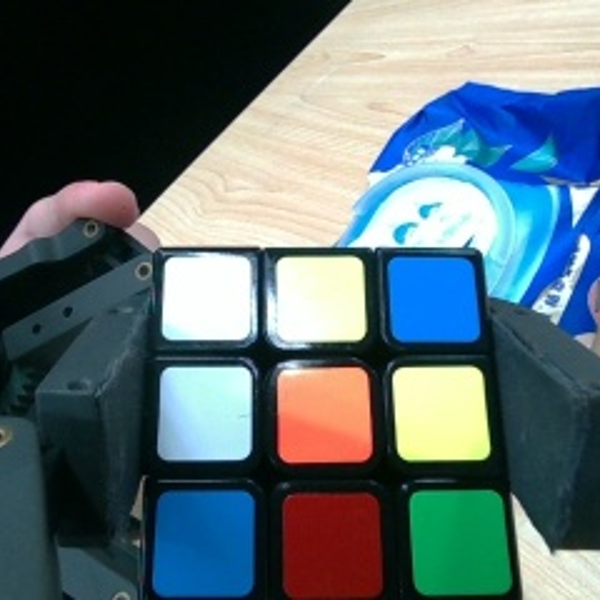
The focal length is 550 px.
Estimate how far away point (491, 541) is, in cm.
8.6
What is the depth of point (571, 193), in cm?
21.3
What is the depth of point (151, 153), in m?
0.947
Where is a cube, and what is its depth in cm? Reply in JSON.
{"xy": [321, 418], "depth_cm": 9.1}
